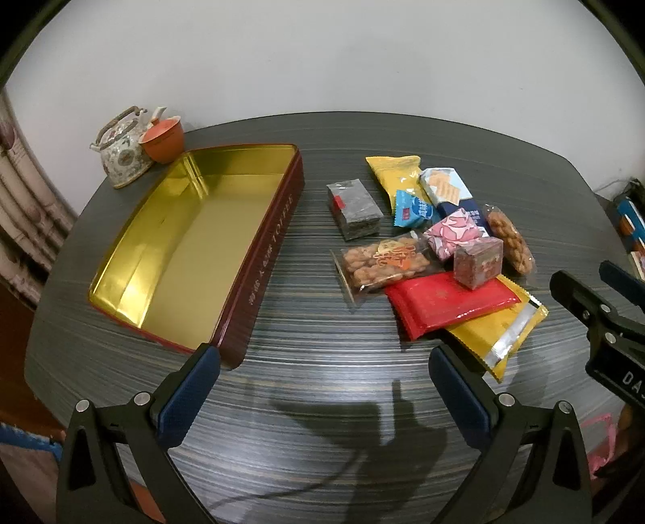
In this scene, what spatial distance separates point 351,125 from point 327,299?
0.32 meters

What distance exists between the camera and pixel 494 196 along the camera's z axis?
0.27m

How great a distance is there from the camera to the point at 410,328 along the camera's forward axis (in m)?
0.17

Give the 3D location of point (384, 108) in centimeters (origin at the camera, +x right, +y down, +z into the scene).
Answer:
(11.6, -31.5, 39.3)

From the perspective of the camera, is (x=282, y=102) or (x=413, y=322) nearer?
(x=413, y=322)

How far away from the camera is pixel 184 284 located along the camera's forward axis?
224mm

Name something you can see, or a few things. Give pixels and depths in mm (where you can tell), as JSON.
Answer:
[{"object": "floral teapot", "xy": [123, 153]}, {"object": "open gold-lined toffee tin", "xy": [190, 246], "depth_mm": 248}, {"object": "red packet", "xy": [448, 300], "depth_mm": 176}, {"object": "peanut bag", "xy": [383, 262], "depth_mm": 202}, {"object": "orange cup", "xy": [163, 137], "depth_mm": 304}, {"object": "yellow packet", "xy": [500, 327], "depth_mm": 161}]

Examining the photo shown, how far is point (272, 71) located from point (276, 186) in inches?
10.34

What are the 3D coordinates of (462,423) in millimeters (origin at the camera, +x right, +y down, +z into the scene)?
(51, 55, 69)

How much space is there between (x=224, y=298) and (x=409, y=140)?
352 millimetres

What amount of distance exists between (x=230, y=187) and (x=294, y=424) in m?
0.28

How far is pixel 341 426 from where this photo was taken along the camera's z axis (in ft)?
0.51

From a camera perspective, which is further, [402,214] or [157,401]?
[402,214]

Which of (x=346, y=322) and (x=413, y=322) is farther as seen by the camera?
(x=346, y=322)

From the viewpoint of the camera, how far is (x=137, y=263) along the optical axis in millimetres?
231

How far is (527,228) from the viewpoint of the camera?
243 millimetres

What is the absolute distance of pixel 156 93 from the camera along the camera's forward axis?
0.33m

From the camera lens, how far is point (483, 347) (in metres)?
0.15
